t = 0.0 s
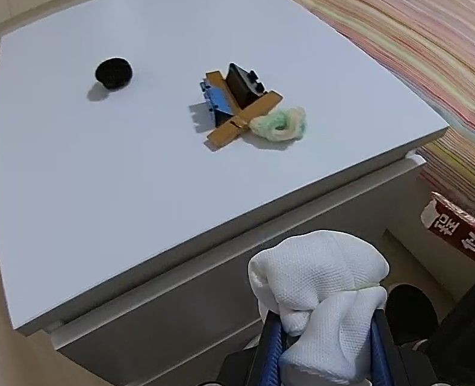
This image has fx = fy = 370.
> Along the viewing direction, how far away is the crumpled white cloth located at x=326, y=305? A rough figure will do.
Relative to the camera, the crumpled white cloth located at x=326, y=305 sits at a depth of 104 millimetres.
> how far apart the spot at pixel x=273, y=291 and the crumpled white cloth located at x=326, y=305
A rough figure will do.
The crumpled white cloth located at x=326, y=305 lies at a distance from the spot at pixel x=273, y=291 of about 17 millimetres.
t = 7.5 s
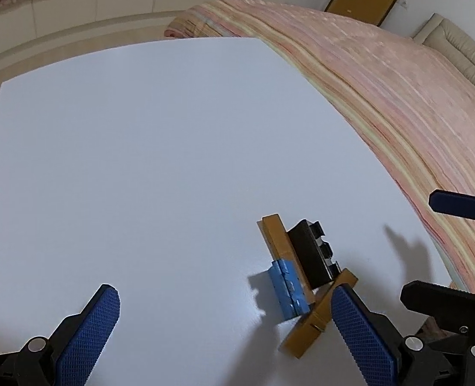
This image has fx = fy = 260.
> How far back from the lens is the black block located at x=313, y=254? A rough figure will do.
The black block located at x=313, y=254 is at a depth of 149 millimetres.
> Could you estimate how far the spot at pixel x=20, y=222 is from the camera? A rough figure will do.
From the viewpoint of this photo, the spot at pixel x=20, y=222 is 124 millimetres away.
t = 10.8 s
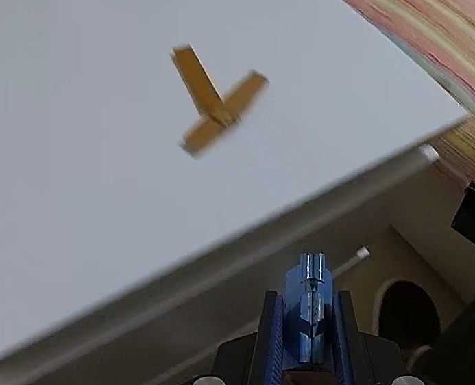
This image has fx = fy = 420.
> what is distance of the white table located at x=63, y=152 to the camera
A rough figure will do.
The white table located at x=63, y=152 has a depth from the camera of 217 millimetres.
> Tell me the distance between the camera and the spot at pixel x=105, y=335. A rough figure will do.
The range from the camera to the spot at pixel x=105, y=335 is 208 millimetres.
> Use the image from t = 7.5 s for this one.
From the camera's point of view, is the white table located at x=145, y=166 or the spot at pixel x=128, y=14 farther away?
When the spot at pixel x=128, y=14 and the white table located at x=145, y=166 are compared by camera distance, the farther is the spot at pixel x=128, y=14.
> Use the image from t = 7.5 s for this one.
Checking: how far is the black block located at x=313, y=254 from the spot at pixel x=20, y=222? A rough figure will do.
The estimated distance from the spot at pixel x=20, y=222 to the black block located at x=313, y=254 is 185 millimetres.
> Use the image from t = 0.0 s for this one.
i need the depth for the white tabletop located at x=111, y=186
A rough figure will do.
Looking through the camera, the white tabletop located at x=111, y=186 is about 226 millimetres away.
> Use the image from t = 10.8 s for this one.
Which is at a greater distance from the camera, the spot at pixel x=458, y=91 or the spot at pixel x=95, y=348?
From the camera's viewpoint, the farther of the spot at pixel x=458, y=91 and the spot at pixel x=95, y=348 is the spot at pixel x=458, y=91.
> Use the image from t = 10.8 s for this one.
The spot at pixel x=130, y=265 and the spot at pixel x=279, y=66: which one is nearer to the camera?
In the comparison between the spot at pixel x=130, y=265 and the spot at pixel x=279, y=66, the closer to the camera is the spot at pixel x=130, y=265.
